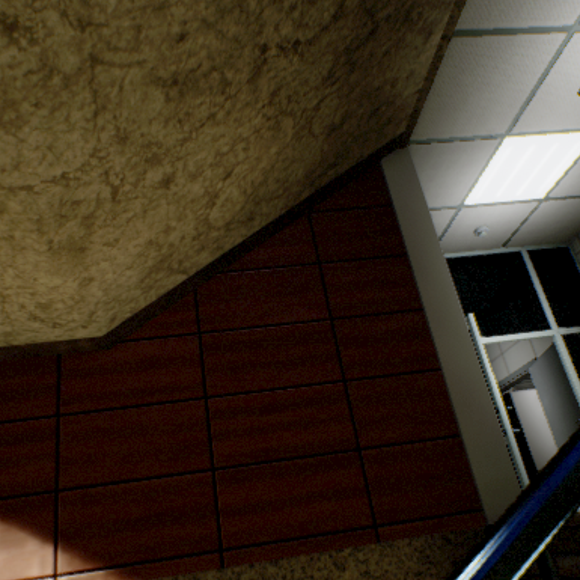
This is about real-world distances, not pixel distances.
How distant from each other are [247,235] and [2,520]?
2.53 m

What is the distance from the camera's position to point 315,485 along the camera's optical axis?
306 cm

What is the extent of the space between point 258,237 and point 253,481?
6.07 feet

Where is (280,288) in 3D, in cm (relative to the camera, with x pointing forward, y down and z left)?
(379, 1, 8)

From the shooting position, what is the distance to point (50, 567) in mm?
2665

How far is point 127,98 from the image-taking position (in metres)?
2.12

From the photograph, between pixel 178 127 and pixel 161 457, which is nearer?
pixel 178 127

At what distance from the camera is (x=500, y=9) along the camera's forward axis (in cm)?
374

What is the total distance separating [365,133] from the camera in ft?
12.9

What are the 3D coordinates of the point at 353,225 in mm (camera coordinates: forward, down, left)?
(4163, -513, -520)

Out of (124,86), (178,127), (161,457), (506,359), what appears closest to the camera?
(124,86)

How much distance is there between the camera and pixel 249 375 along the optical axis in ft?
11.2

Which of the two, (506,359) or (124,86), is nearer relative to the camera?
(124,86)

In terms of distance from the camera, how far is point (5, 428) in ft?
10.0

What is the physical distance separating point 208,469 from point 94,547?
0.84 m

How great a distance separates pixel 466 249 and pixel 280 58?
4.60 m

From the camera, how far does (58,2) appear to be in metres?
1.68

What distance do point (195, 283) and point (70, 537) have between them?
1910 millimetres

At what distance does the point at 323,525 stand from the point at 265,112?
8.27 ft

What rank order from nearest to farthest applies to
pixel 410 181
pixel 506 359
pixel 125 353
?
pixel 125 353 < pixel 410 181 < pixel 506 359

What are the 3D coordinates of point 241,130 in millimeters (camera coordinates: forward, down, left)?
(2813, -865, 274)

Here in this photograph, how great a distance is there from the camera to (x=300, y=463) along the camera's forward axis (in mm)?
3128
